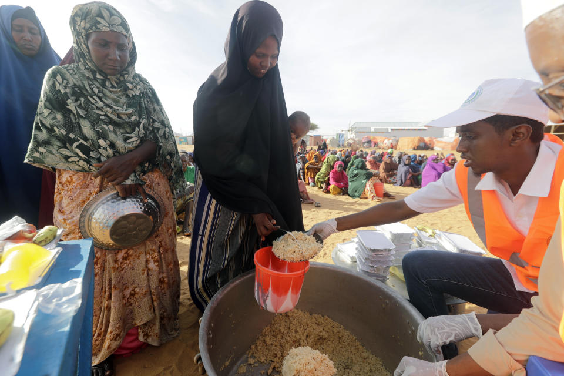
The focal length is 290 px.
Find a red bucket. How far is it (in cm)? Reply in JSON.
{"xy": [277, 281], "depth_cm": 81.0}
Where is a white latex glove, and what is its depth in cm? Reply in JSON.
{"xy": [447, 331], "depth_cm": 74.1}
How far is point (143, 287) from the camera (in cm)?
96.6
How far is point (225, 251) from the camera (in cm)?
102.3
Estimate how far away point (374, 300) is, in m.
0.963
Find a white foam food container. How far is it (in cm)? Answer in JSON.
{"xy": [458, 243], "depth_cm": 131.9}
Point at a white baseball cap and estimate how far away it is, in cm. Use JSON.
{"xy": [497, 103], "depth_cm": 72.1}
